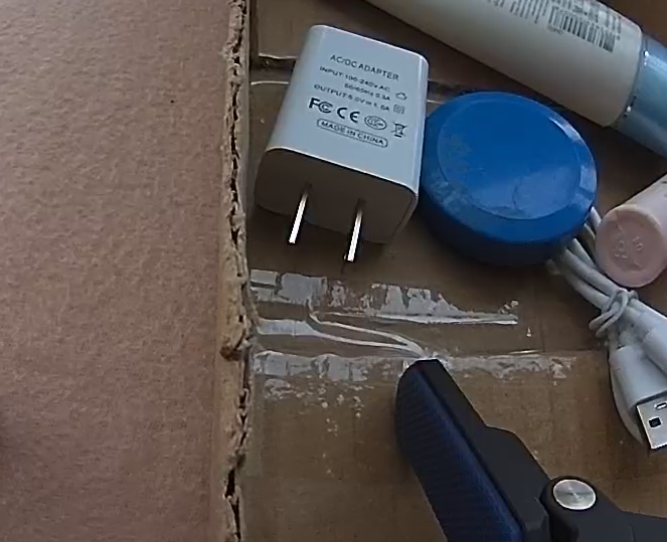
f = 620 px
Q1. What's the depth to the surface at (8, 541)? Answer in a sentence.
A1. The distance between the lens and the surface at (8, 541) is 9.9cm.

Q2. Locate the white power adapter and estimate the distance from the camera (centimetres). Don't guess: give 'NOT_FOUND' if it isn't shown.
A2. (344, 129), 13.3cm

